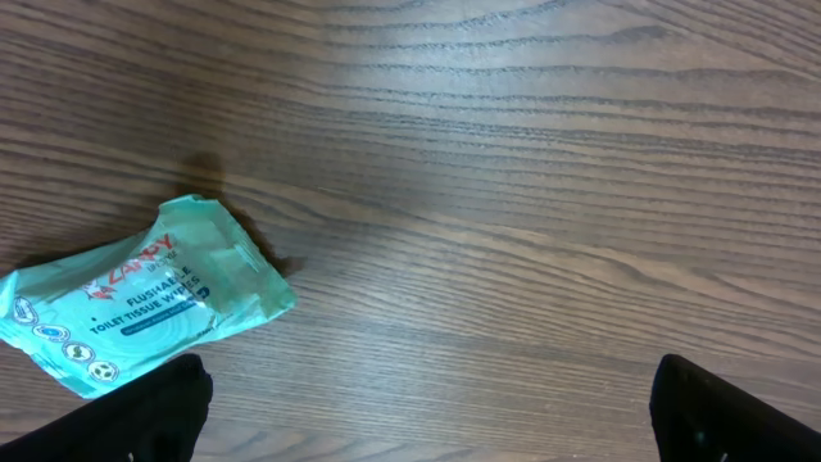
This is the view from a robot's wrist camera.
The Euclidean distance from the gripper fingertips to the teal wipes pack at (141, 295) is 15.0 centimetres.
